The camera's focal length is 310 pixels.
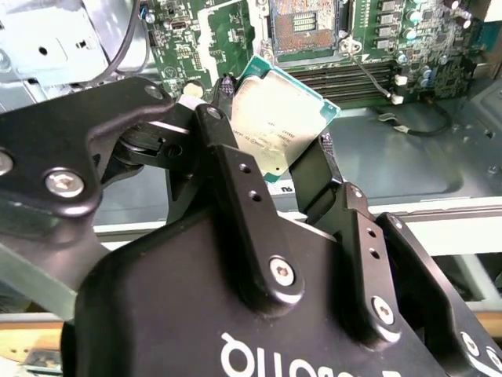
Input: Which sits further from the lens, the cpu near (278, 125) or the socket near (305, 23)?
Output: Looks like the socket.
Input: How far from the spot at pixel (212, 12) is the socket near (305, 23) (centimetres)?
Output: I get 8 centimetres.
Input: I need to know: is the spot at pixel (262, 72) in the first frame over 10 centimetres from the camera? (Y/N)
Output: Y
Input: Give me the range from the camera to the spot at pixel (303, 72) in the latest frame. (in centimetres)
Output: Estimated at 30 centimetres.
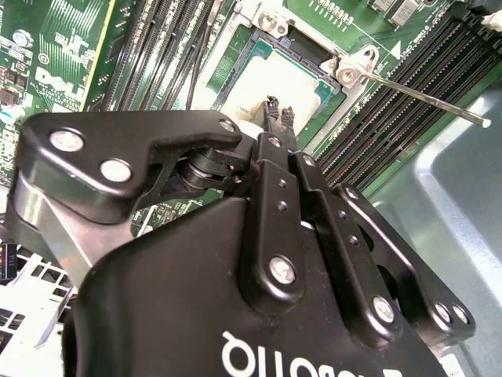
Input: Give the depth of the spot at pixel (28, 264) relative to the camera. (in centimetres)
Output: Looks like 24 centimetres.
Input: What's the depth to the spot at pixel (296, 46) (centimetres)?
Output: Approximately 15 centimetres.
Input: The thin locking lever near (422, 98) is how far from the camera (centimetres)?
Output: The depth is 12 centimetres.
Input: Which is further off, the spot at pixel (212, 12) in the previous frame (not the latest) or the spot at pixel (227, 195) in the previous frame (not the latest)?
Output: That's the spot at pixel (212, 12) in the previous frame (not the latest).
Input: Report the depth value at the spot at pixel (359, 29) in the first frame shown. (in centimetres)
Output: It's roughly 27 centimetres from the lens.
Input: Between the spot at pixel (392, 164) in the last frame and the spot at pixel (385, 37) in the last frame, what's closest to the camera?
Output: The spot at pixel (385, 37) in the last frame sits closer.
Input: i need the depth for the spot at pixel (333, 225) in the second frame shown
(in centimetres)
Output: Its depth is about 10 centimetres.
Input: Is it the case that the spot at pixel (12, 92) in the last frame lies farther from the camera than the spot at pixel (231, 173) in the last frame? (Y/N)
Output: Y
